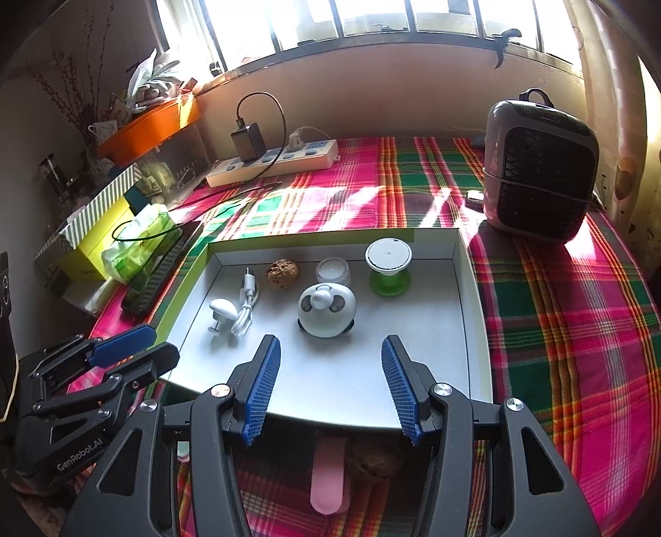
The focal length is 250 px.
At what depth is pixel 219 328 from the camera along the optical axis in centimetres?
20.7

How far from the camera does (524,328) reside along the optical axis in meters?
0.146

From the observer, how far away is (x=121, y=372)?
0.100 metres

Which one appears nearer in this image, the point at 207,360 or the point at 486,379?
the point at 486,379

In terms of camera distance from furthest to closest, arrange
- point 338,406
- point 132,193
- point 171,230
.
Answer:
1. point 132,193
2. point 171,230
3. point 338,406

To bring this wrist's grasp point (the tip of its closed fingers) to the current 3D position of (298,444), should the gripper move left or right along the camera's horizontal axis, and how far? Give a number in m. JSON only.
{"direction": "left", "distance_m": 0.019}

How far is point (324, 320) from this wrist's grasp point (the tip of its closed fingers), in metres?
0.048

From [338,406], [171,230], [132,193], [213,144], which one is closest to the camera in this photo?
[338,406]

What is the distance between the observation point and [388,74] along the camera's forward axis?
35.8 centimetres

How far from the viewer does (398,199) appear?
0.278 meters

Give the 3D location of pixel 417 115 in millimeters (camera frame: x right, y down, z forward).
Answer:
(176, -318, 407)

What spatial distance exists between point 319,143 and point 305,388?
38.9cm

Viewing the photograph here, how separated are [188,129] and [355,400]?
0.629m

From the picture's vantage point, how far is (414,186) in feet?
0.961

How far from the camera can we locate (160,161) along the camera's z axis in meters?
0.421

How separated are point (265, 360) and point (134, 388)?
0.088m

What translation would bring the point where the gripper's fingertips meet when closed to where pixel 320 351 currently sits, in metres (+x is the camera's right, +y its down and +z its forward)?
(-0.007, 0.017, 0.047)

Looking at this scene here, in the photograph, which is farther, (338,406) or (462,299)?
(462,299)

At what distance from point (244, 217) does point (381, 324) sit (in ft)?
0.792

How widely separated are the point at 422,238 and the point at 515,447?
17.0 cm

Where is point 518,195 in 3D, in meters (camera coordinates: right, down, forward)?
(0.166, -0.071, 0.168)

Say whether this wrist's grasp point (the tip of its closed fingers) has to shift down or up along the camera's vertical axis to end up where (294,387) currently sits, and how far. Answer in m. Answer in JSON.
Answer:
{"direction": "down", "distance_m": 0.039}

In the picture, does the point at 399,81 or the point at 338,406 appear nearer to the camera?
the point at 338,406

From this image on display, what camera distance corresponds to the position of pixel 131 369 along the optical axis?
0.107 meters

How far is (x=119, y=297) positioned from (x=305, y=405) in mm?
333

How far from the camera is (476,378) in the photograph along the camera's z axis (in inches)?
4.86

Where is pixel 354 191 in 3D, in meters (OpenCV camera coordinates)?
(0.032, -0.107, 0.307)
